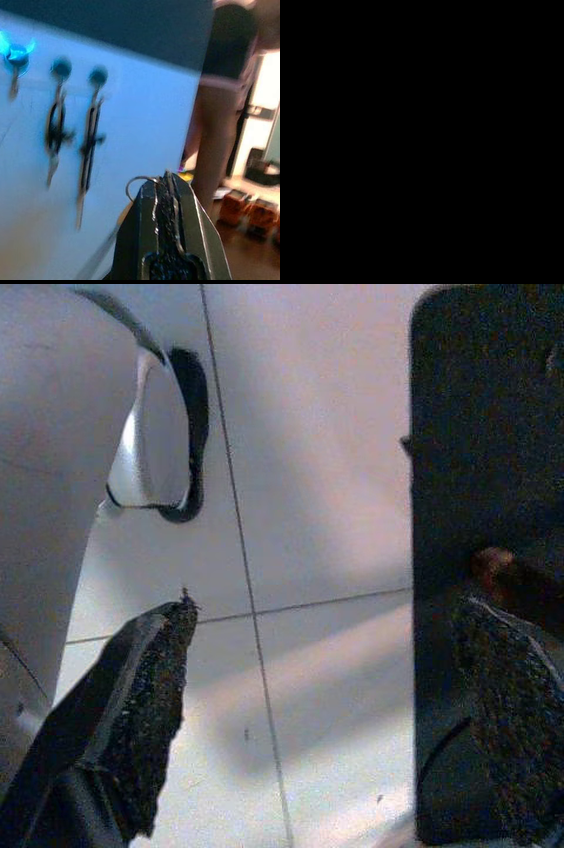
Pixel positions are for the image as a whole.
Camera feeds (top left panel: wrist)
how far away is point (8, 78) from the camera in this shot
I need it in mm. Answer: 183 millimeters
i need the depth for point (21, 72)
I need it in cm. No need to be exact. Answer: 19 centimeters
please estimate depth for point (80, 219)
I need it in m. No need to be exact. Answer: 0.26 meters
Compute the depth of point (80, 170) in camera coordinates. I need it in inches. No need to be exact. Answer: 10 inches
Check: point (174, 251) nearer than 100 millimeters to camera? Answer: Yes
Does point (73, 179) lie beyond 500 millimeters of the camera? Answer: No
